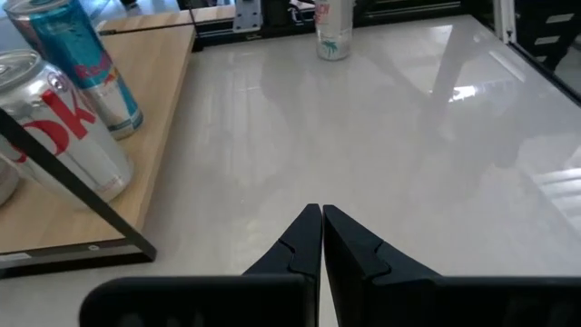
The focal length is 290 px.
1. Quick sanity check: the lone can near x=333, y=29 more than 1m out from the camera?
No
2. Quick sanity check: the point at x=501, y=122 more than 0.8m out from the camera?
No
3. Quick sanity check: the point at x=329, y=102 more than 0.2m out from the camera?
Yes
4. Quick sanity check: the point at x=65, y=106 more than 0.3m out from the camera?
No
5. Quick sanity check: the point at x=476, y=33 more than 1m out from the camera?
No
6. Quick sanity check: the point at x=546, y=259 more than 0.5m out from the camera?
No
